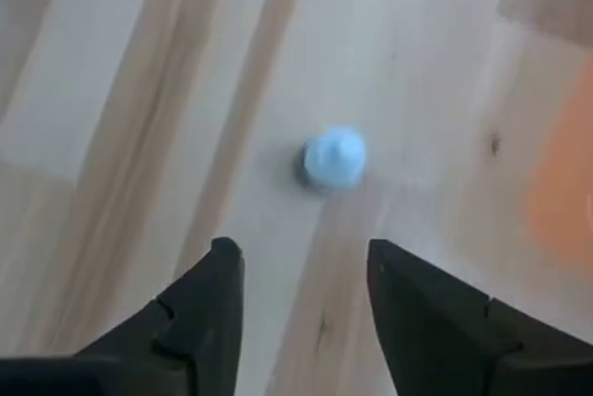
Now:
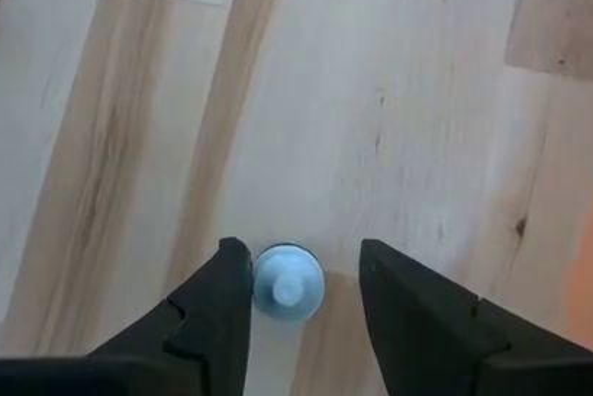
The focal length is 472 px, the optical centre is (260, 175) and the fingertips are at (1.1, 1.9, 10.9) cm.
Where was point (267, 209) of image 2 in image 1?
[303, 111]
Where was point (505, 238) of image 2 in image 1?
[483, 149]
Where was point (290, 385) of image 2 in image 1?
[312, 235]
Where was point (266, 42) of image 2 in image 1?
out of view
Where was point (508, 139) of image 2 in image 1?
[492, 75]
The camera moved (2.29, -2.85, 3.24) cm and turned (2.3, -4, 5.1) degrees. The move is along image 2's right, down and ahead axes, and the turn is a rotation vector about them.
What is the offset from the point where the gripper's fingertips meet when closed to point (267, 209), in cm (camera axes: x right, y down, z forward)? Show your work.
Same point in image 1: (303, 111)
Lens distortion: small
Corrected for the turn = (303, 111) rotated by (-2.3, 4, -5.1) degrees = (331, 125)
Shift in y = 125 - 209 = -84 px
Pixels from centre = 125 - 175 = -50 px
Depth = (focal length × move down - pixels from centre × move ahead) / shift = (472 × (-2.85) - (-50) × 3.24) / (-84) = (-1345.2 - (-162)) / (-84) = -1183.2 / (-84) = 14.1 cm
Right of the camera = (x - centre x) × depth / focal length = (267 - 260) × 14.1 / 472 = 0.2 cm
Down from the camera = (y - centre y) × depth / focal length = (209 - 175) × 14.1 / 472 = 1.0 cm
From the fingertips = (right, down, depth) - fingertips = (0.2, 1.0, 14.1) - (1.1, 1.9, 10.9) = (-0.9, -0.9, 3.2) cm
Between the fingers? no
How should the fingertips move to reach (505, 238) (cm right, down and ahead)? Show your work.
Same point in image 1: (483, 149)
Lens distortion: small
Corrected for the turn = (483, 149) rotated by (-2.3, 4, -5.1) degrees = (522, 145)
Shift in y = 145 - 238 = -93 px
Pixels from centre = 145 - 175 = -30 px
Depth = (focal length × move down - pixels from centre × move ahead) / shift = (472 × (-2.85) - (-30) × 3.24) / (-93) = (-1345.2 - (-97.2)) / (-93) = -1248 / (-93) = 13.4 cm
Right of the camera = (x - centre x) × depth / focal length = (505 - 260) × 13.4 / 472 = 7.0 cm
Down from the camera = (y - centre y) × depth / focal length = (238 - 175) × 13.4 / 472 = 1.8 cm
From the fingertips = (right, down, depth) - fingertips = (7.0, 1.8, 13.4) - (1.1, 1.9, 10.9) = (5.9, -0.1, 2.5) cm
Between the fingers? no
